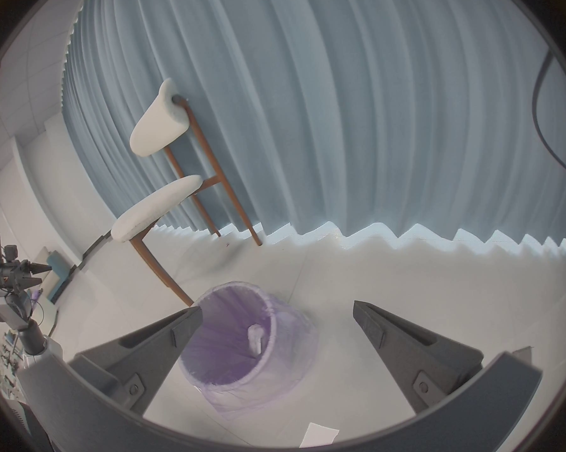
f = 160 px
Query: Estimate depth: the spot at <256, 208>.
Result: approximately 74.4 cm
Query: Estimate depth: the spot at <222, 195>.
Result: approximately 80.6 cm
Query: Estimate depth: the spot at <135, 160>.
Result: approximately 86.4 cm
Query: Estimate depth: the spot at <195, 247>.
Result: approximately 100.5 cm
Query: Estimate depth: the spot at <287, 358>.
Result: approximately 24.0 cm
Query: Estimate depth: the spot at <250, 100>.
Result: approximately 45.6 cm
